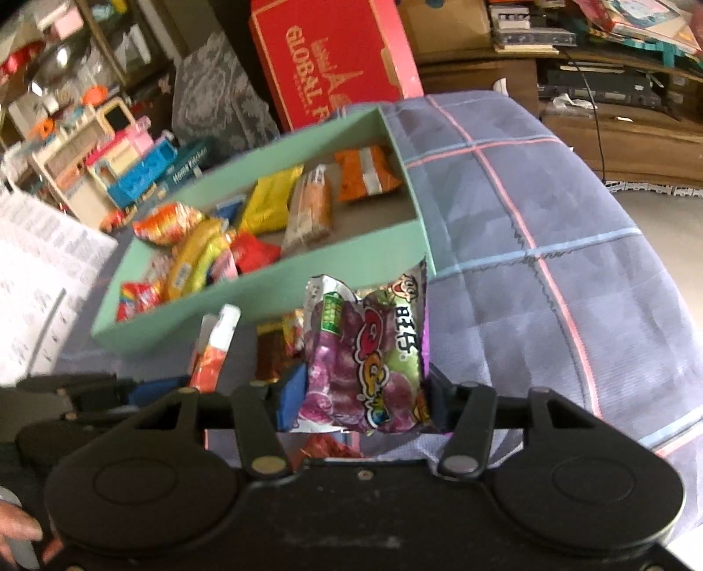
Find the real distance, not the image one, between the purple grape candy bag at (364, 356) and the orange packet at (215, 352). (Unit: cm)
around 12.4 centimeters
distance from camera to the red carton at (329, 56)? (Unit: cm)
around 59.1 centimeters
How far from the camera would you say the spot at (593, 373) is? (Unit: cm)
around 16.3 centimeters
